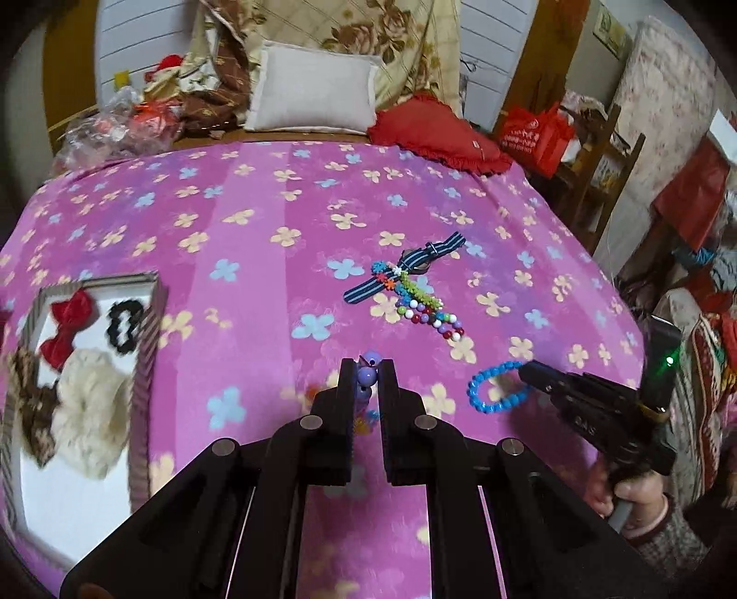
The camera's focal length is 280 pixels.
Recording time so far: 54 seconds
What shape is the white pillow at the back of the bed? Roughly rectangular
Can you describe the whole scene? A bed with a pink and purple floral cover has beaded jewellery, a striped band and a box of hair accessories laid out on it. Two black grippers reach in, one from the bottom centre and one held by a hand on the right. Pillows, bags and a wooden chair can be seen further back.
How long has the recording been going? The recording has been going for 54 seconds.
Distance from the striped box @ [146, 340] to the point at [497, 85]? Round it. 150 cm
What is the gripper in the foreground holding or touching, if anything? It is holding some round purple beads between its jaws.
